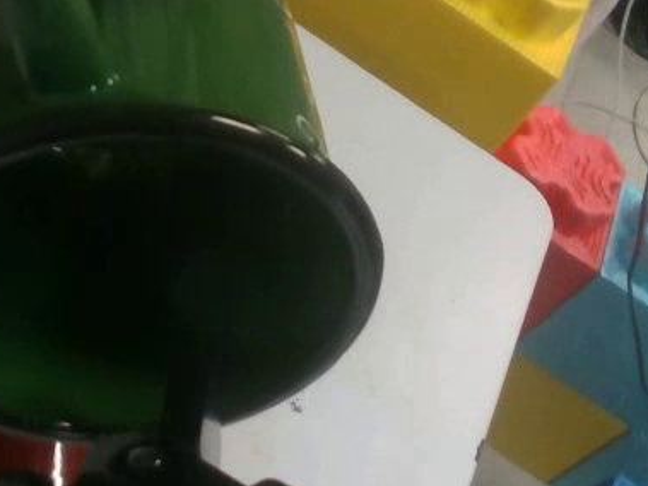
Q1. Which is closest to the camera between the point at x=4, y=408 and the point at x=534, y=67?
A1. the point at x=4, y=408

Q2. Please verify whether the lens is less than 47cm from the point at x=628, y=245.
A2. no

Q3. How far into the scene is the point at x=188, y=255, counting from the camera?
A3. 22.2cm

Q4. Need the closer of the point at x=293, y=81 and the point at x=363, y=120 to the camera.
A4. the point at x=293, y=81

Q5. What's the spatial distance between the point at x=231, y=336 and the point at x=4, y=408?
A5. 4.6cm

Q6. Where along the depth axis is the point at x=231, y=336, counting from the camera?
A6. 20.7cm

